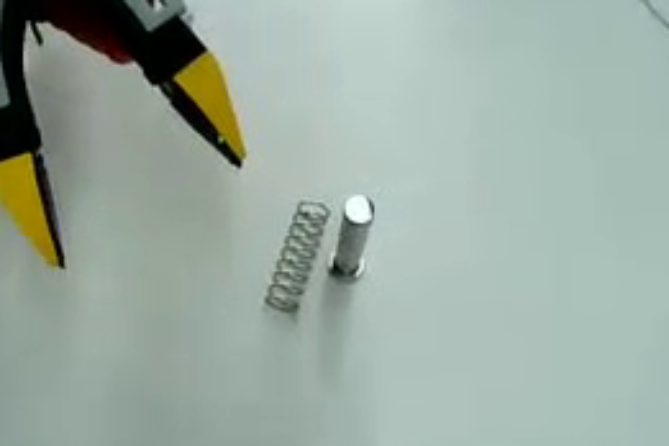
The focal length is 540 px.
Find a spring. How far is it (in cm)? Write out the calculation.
Position in the image: (293, 267)
Edge pixels: (280, 307), (315, 203)
Apparent size = √((315 − 280)² + (307 − 203)²) = 110 px
Actual size ≈ 5.3 cm
Distance from the camera = focal length × actual size ÷ apparent size = 540 × 5.3 ÷ 110 = 26.0 cm
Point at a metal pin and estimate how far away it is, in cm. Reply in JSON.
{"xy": [357, 211], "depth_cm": 20.0}
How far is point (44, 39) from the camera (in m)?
0.288
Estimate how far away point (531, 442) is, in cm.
23.1
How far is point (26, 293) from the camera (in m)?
0.227
